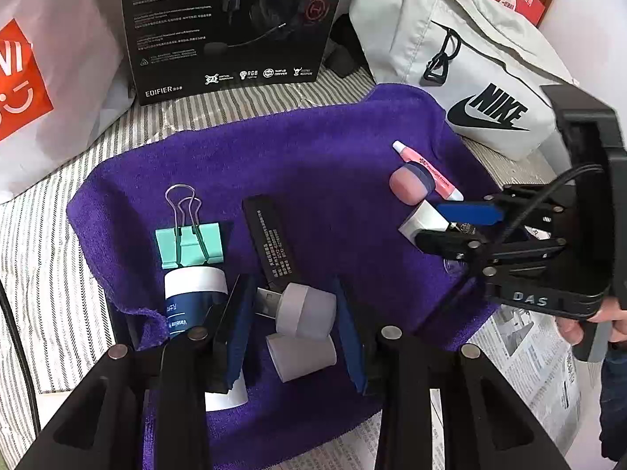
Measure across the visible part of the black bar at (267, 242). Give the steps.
Real size ≈ 2.0 cm
Endpoints: (254, 247), (284, 237)
Apparent size = √((284 - 254)² + (247 - 237)²) = 32 px
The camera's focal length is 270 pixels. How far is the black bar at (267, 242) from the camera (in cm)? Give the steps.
Distance from the camera = focal length · real size / apparent size = 270 · 2.0 / 32 = 16.9 cm
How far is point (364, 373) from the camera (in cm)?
6.6
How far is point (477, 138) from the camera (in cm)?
29.5
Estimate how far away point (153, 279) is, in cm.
15.0
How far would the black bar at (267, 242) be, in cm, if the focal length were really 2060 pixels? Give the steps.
Distance from the camera = focal length · real size / apparent size = 2060 · 2.0 / 32 = 128.8 cm
